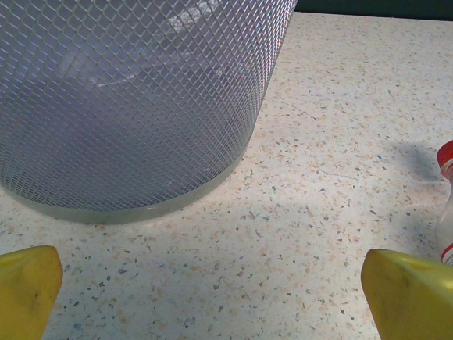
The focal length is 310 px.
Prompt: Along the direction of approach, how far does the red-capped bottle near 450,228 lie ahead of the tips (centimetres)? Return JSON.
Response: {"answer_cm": 8.3}

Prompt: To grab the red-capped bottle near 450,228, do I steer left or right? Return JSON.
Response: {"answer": "right"}

